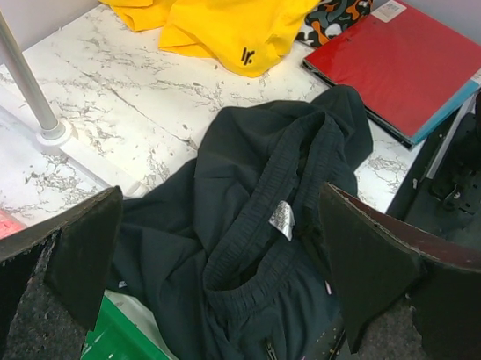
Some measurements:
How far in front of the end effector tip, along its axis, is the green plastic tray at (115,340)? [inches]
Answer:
Around 0.2 in.
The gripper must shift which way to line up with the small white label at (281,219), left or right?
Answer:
Right.
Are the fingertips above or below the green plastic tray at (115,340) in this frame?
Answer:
Above.
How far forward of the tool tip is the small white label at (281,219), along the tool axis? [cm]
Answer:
Around 13.8 cm.
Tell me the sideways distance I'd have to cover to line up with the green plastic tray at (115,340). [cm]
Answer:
Left 12.7 cm.
